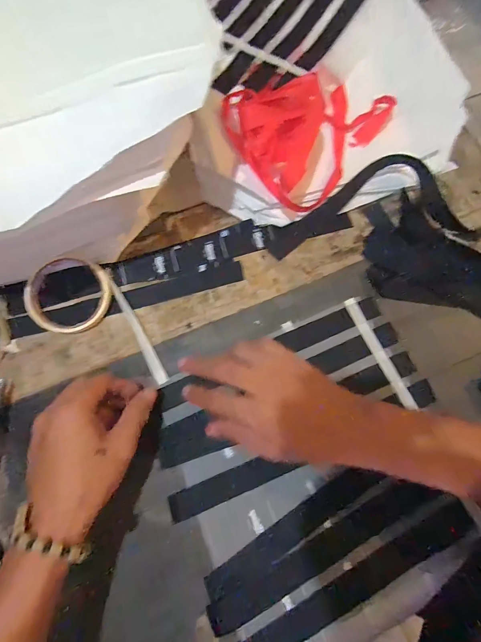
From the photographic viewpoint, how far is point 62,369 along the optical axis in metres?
0.348

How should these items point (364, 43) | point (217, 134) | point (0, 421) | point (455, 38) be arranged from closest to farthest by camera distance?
point (0, 421), point (217, 134), point (364, 43), point (455, 38)

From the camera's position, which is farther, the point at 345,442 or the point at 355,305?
the point at 355,305

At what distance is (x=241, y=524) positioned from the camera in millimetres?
311

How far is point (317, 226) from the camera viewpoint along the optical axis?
40.7 centimetres

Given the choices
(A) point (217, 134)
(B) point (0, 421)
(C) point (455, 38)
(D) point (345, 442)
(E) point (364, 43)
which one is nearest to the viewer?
(D) point (345, 442)

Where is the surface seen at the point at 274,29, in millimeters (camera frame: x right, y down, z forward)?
(46, -398, 438)

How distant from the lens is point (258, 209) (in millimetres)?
401

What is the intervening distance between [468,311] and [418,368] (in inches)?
3.92

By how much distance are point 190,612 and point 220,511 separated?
3.28 inches

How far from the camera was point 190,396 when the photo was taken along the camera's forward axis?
0.966 ft

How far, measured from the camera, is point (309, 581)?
0.293m

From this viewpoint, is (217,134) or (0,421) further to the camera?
(217,134)

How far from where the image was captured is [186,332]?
0.368m

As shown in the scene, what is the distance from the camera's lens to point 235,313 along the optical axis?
1.244 ft

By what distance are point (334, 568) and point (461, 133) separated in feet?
1.716

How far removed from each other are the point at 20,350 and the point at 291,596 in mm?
364

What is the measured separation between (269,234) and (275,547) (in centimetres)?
33.8

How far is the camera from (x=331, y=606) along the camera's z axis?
286 millimetres

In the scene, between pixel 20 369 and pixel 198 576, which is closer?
pixel 198 576

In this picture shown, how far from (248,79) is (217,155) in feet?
0.384

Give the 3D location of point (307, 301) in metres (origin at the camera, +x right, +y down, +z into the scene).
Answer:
(0.080, -0.024, 0.382)

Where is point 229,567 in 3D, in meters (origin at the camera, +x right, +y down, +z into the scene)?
(-0.011, 0.230, 0.300)
